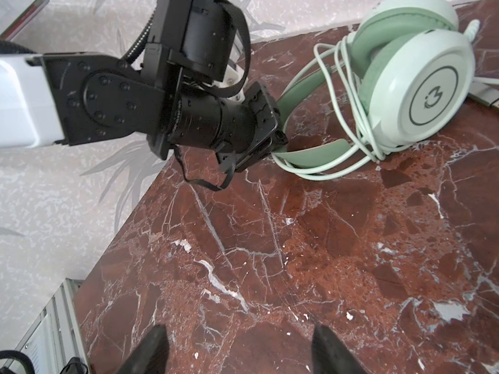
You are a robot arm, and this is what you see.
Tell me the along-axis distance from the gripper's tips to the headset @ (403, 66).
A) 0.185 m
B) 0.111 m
A
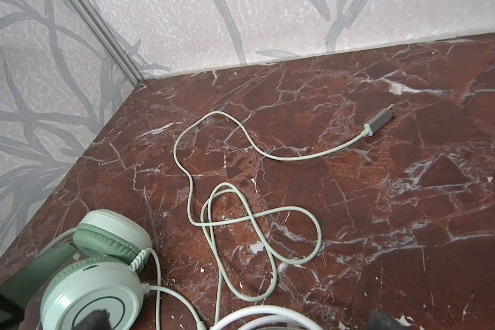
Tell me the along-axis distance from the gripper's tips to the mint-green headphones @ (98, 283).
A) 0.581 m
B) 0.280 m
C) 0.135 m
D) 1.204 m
C
